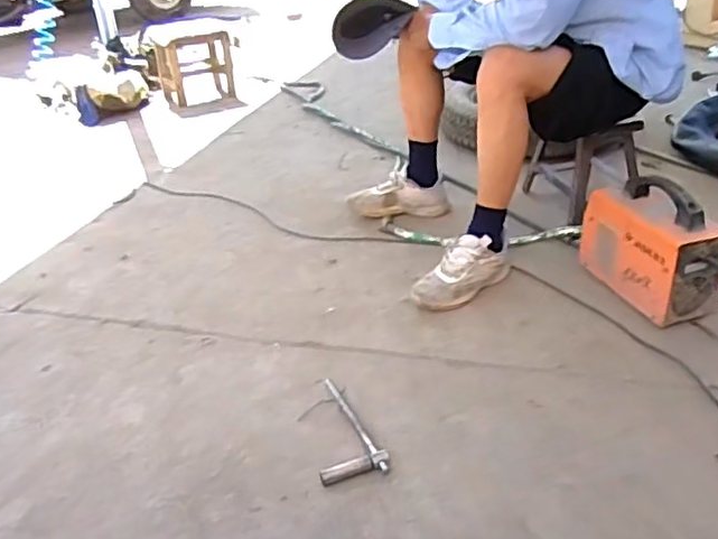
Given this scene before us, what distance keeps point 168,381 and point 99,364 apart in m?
0.140

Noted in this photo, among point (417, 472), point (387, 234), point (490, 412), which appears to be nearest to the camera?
point (417, 472)

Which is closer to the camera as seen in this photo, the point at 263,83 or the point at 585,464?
the point at 585,464

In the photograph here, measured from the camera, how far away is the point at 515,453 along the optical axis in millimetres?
1009

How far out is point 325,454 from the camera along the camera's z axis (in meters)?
1.007

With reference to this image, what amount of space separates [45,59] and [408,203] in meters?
1.569

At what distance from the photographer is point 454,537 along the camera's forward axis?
879mm

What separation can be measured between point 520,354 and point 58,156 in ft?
4.955

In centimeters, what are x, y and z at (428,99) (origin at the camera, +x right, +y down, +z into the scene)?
(15.0, -36.6, 146.3)

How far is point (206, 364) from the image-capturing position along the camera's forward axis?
119.6 cm

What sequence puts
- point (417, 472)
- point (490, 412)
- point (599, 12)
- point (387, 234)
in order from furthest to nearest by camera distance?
1. point (387, 234)
2. point (599, 12)
3. point (490, 412)
4. point (417, 472)

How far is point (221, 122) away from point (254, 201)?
0.622 meters

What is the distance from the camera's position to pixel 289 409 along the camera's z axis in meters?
1.096

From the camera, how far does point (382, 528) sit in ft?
2.932

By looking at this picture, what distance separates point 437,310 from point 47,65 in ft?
6.017

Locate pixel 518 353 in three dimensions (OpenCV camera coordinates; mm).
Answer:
(287, 152, 1210)

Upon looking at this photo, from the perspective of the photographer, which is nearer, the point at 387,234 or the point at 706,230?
the point at 706,230

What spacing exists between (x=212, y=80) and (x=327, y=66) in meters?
0.432

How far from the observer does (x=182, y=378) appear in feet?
3.829

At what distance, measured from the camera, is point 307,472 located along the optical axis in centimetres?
98.0

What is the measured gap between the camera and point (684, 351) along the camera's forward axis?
1.150m

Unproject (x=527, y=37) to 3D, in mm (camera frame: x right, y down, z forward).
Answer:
(290, -399, 1169)

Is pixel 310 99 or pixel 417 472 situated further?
pixel 310 99
